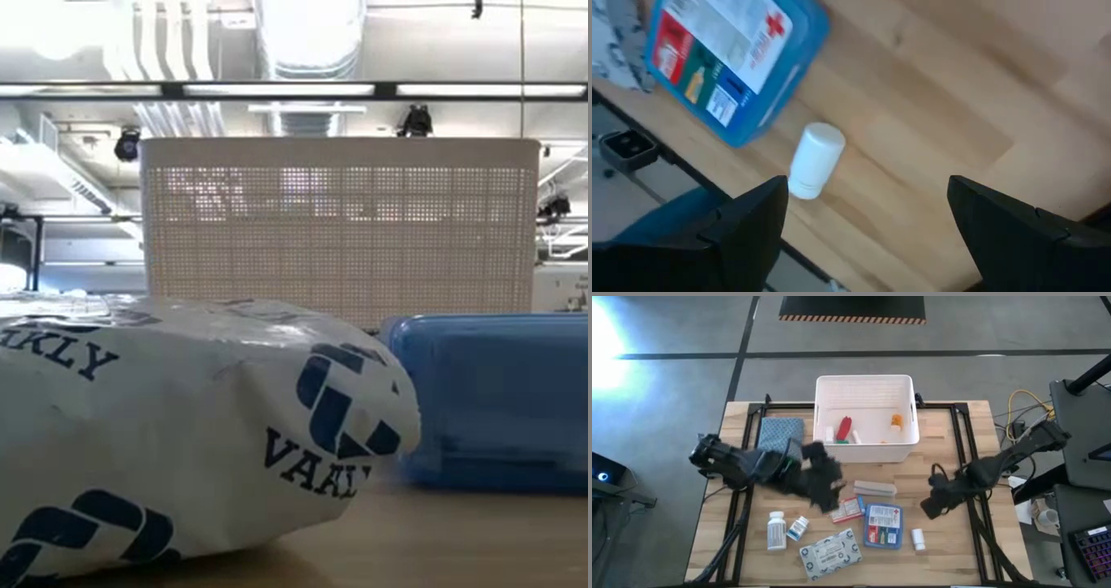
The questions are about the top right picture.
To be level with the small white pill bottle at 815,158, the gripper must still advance 11.9 centimeters.
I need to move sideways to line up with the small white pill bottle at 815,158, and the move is 4.1 centimeters left.
